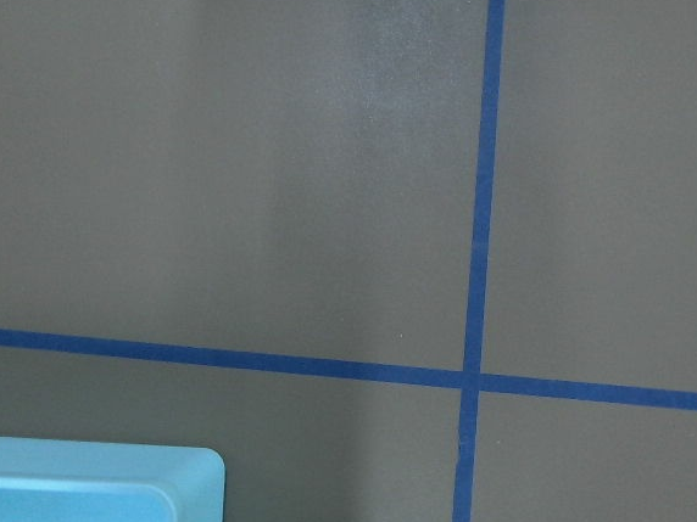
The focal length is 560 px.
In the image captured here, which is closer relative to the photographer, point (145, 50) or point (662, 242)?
point (662, 242)

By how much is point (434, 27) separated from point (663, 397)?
0.26 metres

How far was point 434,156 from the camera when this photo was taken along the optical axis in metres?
0.34

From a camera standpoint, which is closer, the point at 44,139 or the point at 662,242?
the point at 662,242

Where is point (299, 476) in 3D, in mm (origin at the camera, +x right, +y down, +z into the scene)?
(-28, 124, 326)

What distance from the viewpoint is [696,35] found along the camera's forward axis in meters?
0.33

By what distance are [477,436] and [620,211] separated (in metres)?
0.16

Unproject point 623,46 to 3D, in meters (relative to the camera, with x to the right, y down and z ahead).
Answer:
(0.167, -0.131, 0.335)

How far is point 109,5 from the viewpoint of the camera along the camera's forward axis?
35.6 centimetres

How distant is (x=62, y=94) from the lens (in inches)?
13.91

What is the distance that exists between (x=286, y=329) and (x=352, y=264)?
2.14 inches

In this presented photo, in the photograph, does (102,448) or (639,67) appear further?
(639,67)

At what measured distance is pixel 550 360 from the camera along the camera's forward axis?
323 mm

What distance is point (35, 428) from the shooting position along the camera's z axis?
33.8 cm

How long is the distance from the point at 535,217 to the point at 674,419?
13.9 cm

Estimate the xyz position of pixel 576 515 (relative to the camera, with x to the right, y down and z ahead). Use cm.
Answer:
(12.9, 14.4, 31.5)

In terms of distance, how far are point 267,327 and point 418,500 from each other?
13.2cm

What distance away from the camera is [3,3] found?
1.182ft

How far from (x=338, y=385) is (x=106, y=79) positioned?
23.7cm

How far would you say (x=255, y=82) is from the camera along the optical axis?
1.139 feet

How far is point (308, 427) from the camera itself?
328mm
